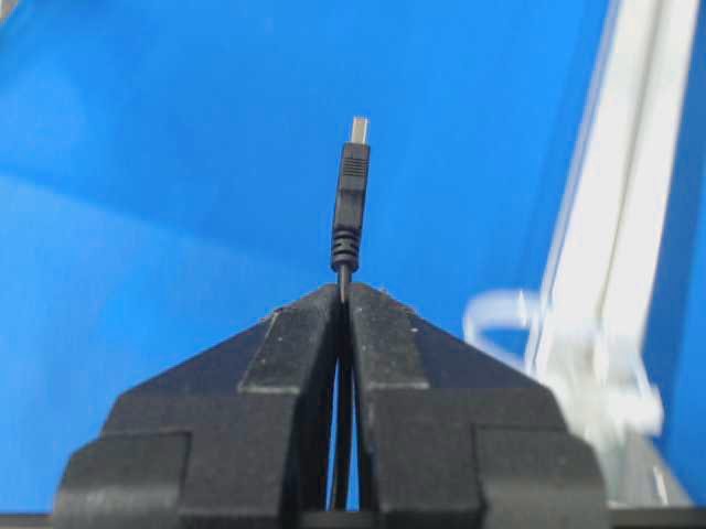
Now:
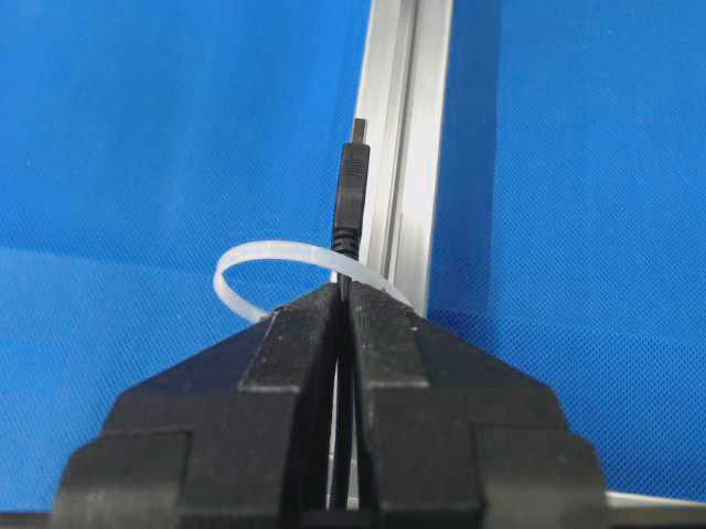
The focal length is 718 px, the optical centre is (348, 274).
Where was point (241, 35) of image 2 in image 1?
[457, 78]
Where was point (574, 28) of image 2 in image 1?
out of view
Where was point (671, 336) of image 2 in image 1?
out of view
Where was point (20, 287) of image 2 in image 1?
[235, 284]
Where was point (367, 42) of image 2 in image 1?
[594, 107]
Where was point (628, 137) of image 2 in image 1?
out of view
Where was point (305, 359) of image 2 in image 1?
on the gripper
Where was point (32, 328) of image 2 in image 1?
[243, 325]
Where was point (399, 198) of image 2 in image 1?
[612, 264]
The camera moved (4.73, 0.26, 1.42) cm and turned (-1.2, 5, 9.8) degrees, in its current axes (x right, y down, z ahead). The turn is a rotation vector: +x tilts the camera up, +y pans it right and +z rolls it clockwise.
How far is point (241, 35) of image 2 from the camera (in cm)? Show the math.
In image 1: (457, 78)
Lens distortion: small
Corrected for the turn = (457, 78) rotated by (1.2, -5, -9.8) degrees = (358, 53)
Disparity in x = 358 − 241 = 117 px
Pixels from centre = 358 − 348 = 10 px
Depth = (focal length × move right − pixels from centre × move ahead) ÷ disparity = (718 × 4.73 − 10 × 1.42) ÷ 117 = (3396.14 − 14.2) ÷ 117 = 3381.94 ÷ 117 = 28.9 cm
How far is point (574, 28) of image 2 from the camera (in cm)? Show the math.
In image 1: out of view, so can't triangulate
Depth ≈ 29.2 cm
